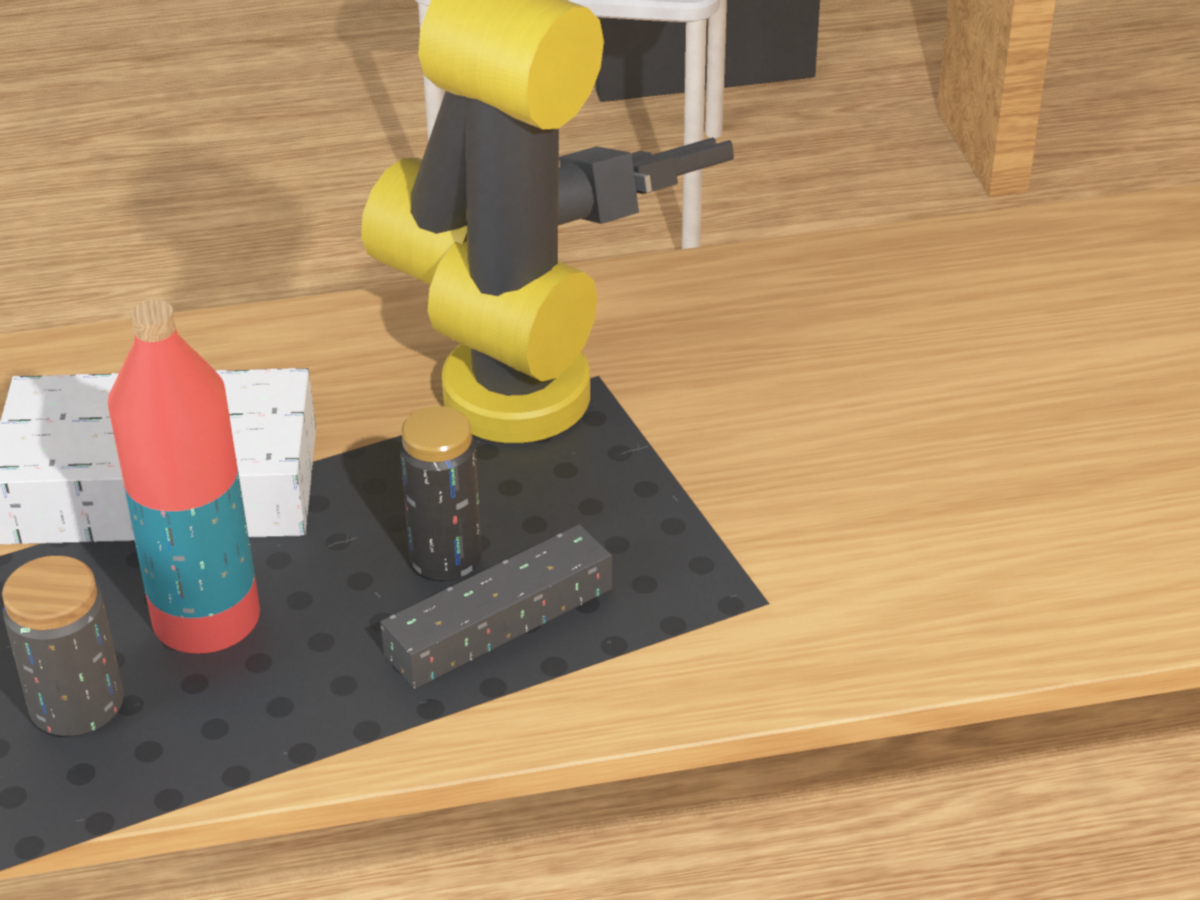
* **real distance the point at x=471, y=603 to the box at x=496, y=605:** 0.02 m
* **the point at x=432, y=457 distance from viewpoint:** 1.73 m
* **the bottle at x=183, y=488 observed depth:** 1.65 m
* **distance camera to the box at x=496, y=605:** 1.74 m
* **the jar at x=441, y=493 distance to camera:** 1.75 m
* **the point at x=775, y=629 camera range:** 1.78 m
